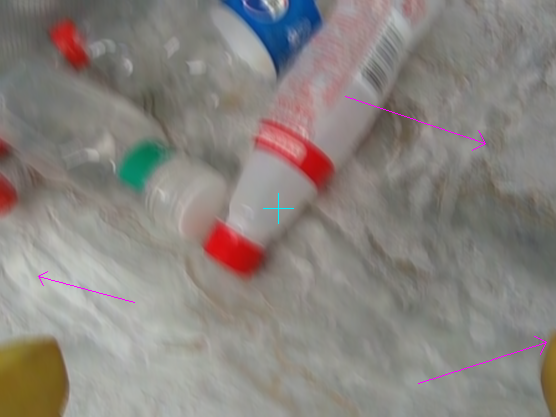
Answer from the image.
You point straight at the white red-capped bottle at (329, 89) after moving 0.015m to the right and 0.006m up.
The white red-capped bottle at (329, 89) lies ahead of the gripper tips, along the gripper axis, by 0.174m.
